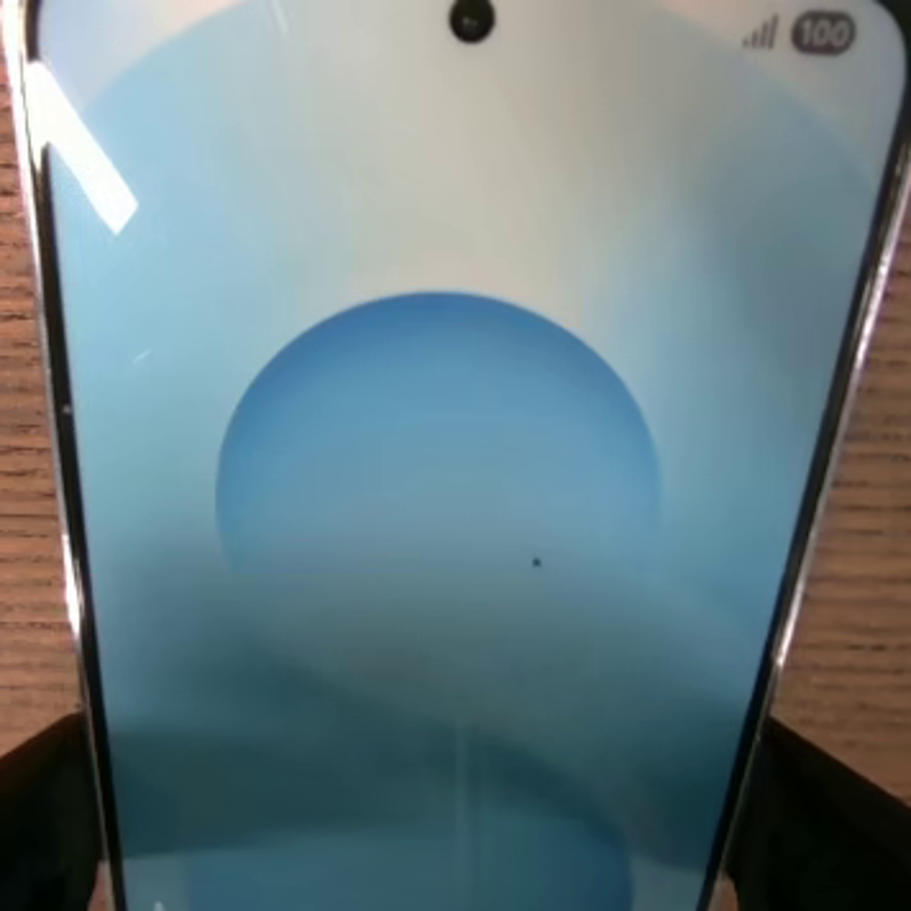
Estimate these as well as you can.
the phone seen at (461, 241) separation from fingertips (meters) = 0.058
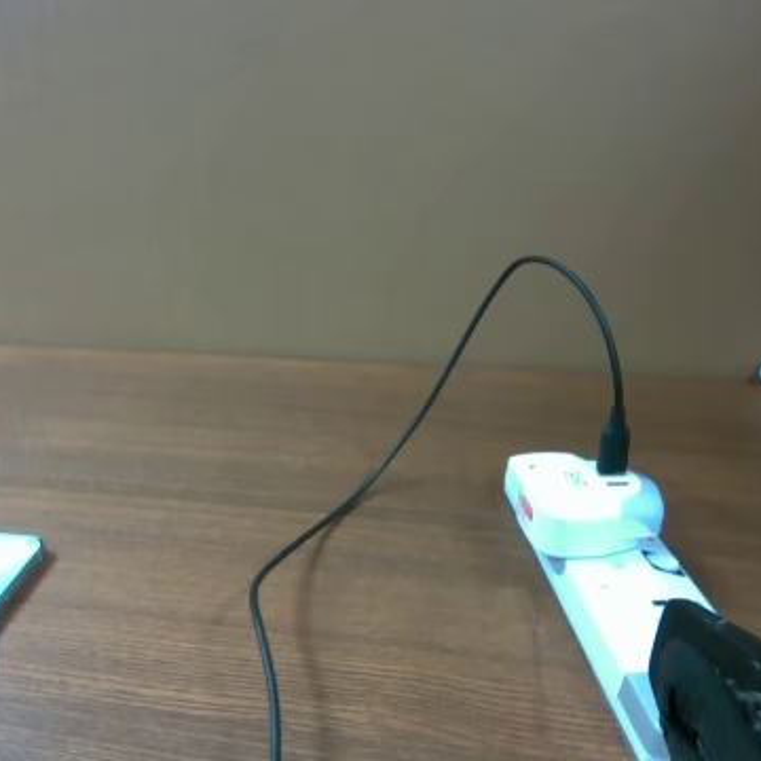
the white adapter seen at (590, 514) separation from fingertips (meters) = 0.287
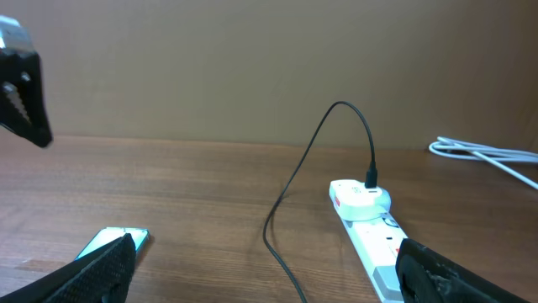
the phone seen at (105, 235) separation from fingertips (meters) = 0.341
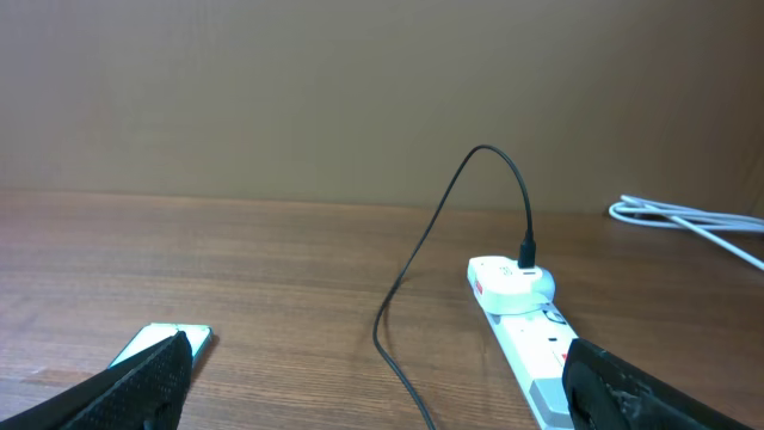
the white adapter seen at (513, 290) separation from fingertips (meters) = 0.284
